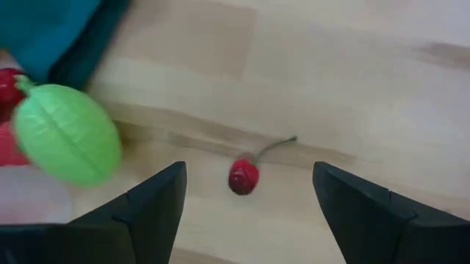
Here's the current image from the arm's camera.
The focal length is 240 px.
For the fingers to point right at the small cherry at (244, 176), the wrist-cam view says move down.
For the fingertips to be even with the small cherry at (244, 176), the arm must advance 31 mm.
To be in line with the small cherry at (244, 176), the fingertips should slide 5 mm left.
